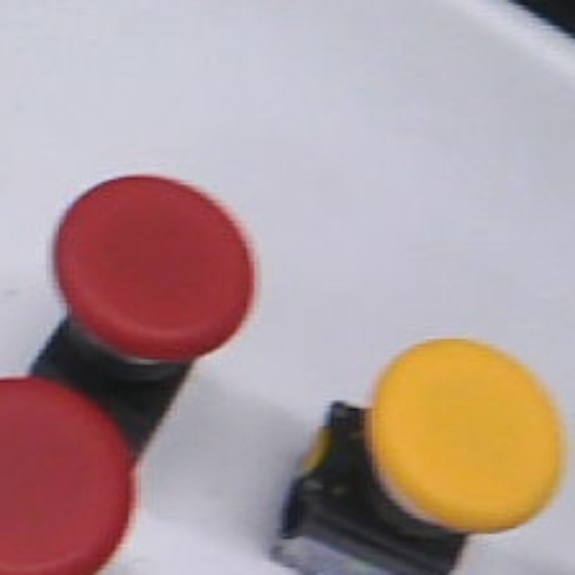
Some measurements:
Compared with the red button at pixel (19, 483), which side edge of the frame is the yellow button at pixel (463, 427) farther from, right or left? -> Left
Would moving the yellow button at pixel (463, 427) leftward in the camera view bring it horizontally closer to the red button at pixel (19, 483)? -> Yes
